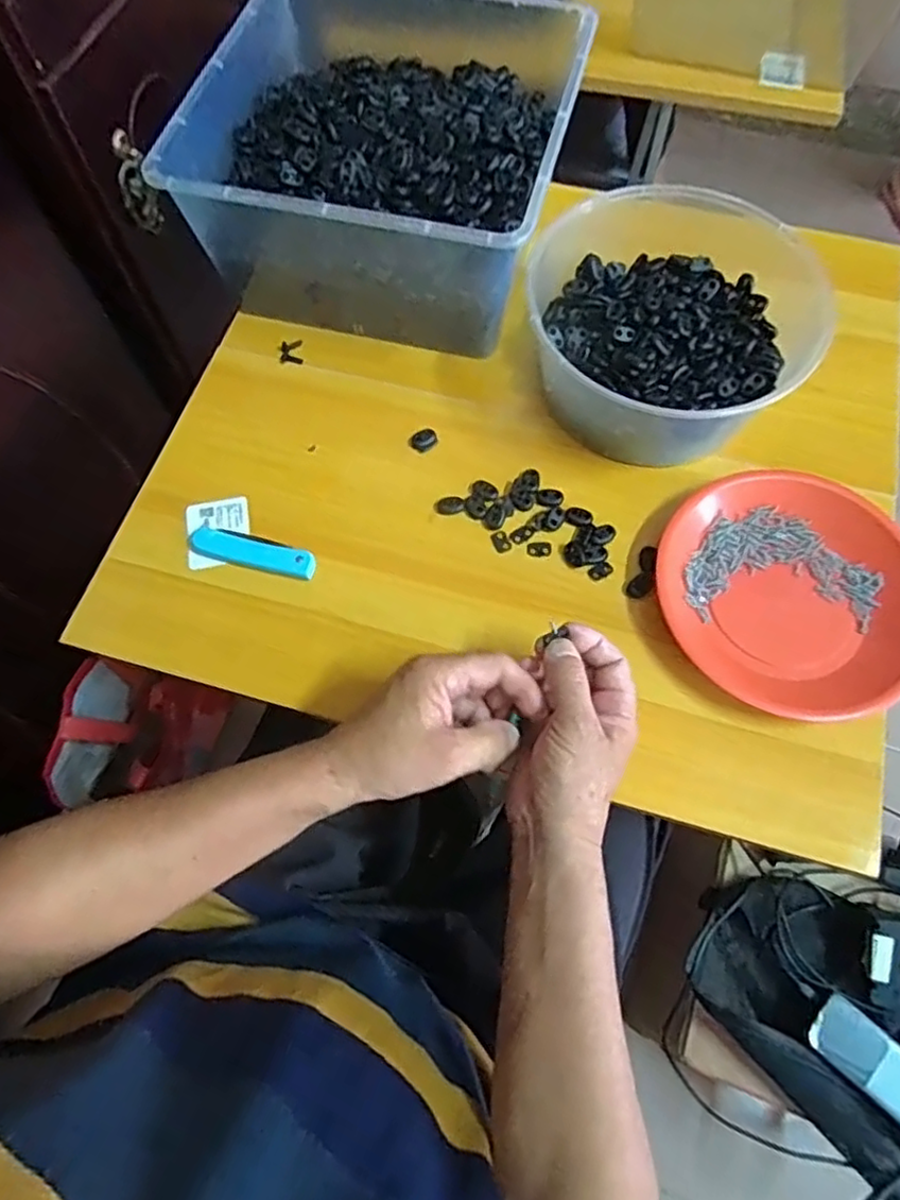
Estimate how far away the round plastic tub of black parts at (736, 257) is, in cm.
55.1
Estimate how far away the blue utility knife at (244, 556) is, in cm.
53.0
